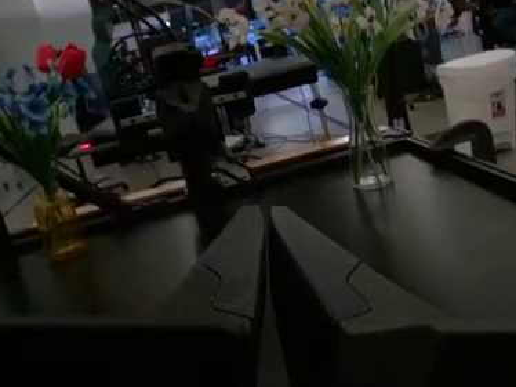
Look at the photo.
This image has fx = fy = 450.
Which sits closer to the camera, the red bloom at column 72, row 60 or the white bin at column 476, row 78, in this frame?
the red bloom

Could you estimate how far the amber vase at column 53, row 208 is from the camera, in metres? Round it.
around 0.68 metres

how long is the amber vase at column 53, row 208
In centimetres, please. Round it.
around 10 centimetres

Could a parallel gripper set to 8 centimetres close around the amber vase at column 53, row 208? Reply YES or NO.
YES

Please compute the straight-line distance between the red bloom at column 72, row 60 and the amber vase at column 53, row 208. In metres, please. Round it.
around 0.23 metres

